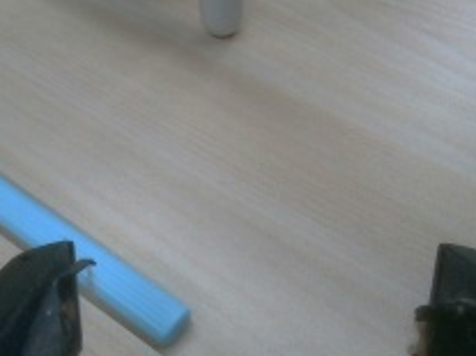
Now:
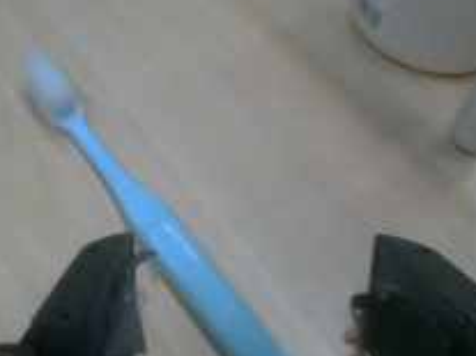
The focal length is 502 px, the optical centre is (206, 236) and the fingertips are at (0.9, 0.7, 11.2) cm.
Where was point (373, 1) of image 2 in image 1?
out of view
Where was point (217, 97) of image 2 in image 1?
out of view
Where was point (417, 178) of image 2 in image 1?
[183, 68]
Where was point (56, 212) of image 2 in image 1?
out of view
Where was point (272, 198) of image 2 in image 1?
[56, 117]
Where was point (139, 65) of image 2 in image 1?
out of view
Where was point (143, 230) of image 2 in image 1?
out of view
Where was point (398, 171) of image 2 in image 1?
[165, 67]
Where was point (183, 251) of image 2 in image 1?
out of view
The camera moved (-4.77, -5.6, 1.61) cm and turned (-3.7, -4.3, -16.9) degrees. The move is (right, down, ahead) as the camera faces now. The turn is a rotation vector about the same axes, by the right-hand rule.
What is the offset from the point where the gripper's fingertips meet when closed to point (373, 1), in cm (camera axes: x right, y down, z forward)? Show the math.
Same point in image 1: out of view, so can't triangulate
Depth by eye ≈ 18.6 cm
Right of the camera = (x − centre x) × depth / focal length = (373 − 206) × 18.6 / 502 = 6.2 cm
Down from the camera = (y − centre y) × depth / focal length = (1 − 236) × 18.6 / 502 = -8.7 cm
Offset = (right, down, depth) − fingertips = (6.2, -8.7, 18.6) − (0.9, 0.7, 11.2) = (5.3, -9.4, 7.4) cm
Is that point where the fingertips would close? no
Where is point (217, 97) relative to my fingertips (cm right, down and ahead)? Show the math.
Same point in image 1: out of view, so can't triangulate
Depth by eye ≈ 19.1 cm
Right of the camera = (x − centre x) × depth / focal length = (217 − 206) × 19.1 / 502 = 0.4 cm
Down from the camera = (y − centre y) × depth / focal length = (97 − 236) × 19.1 / 502 = -5.3 cm
Offset = (right, down, depth) − fingertips = (0.4, -5.3, 19.1) − (0.9, 0.7, 11.2) = (-0.5, -6.0, 7.9) cm
Is that point where the fingertips would close? no
